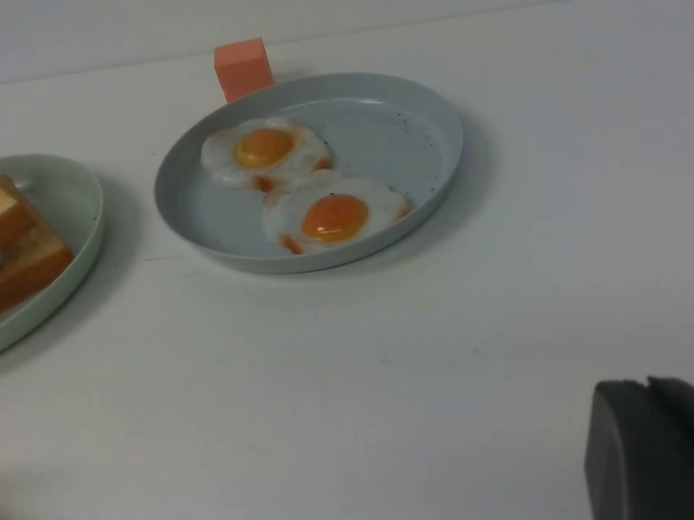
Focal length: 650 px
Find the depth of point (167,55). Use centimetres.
Around 58.1 centimetres
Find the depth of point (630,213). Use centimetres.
Around 33.8 centimetres
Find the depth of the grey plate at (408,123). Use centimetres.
Around 43.2 centimetres
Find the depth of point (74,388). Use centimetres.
Around 32.3 centimetres
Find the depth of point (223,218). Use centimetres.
Around 39.4 centimetres
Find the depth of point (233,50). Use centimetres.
Around 48.2 centimetres
